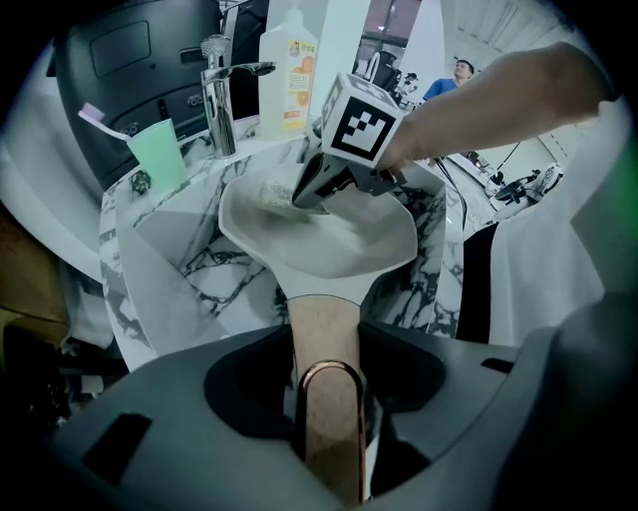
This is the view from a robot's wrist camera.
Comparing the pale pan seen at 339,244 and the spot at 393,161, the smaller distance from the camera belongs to the spot at 393,161.
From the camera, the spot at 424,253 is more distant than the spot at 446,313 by 3.0in.
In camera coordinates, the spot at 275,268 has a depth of 4.8in.
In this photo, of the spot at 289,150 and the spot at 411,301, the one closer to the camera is the spot at 411,301.
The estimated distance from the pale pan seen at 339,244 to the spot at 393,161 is 7.1in.
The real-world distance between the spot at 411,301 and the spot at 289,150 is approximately 14.4in.
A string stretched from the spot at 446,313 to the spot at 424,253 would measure 3.7in.
